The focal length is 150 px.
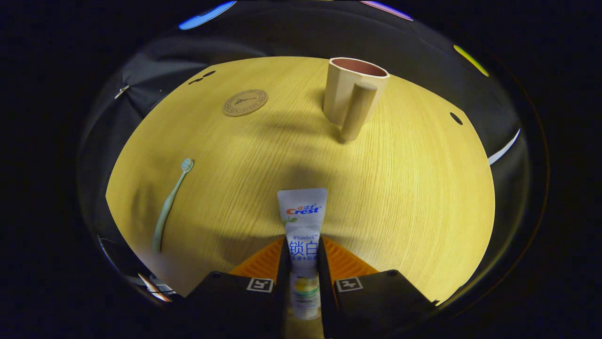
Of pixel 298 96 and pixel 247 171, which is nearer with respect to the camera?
pixel 247 171

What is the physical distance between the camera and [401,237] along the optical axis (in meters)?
0.136

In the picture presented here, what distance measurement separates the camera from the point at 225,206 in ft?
0.526

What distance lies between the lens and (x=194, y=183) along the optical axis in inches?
6.88

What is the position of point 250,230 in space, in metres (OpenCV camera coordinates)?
(-0.056, 0.070, 0.148)

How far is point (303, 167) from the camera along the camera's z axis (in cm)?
18.0

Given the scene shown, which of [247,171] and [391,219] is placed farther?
[247,171]

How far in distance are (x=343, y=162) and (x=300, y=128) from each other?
0.084 metres

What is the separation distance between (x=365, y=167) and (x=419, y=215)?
107 mm

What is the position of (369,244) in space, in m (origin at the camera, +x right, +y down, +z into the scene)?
(0.075, 0.088, 0.137)

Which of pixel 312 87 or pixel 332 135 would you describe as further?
pixel 312 87

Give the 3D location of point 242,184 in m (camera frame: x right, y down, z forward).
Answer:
(-0.072, 0.015, 0.173)

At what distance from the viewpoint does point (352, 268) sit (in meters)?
0.081

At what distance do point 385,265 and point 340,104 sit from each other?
23.4 cm

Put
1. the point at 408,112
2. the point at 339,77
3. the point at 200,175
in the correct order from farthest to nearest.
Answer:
the point at 408,112, the point at 200,175, the point at 339,77

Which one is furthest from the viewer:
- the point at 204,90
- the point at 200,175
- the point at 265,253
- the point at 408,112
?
the point at 204,90

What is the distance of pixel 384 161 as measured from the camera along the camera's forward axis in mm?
181

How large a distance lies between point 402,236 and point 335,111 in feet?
0.679

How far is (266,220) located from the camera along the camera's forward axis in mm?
154

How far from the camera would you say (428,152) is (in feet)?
0.615

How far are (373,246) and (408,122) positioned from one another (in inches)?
9.79

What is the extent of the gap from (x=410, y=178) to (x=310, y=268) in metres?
0.178

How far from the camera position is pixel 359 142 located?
0.642ft
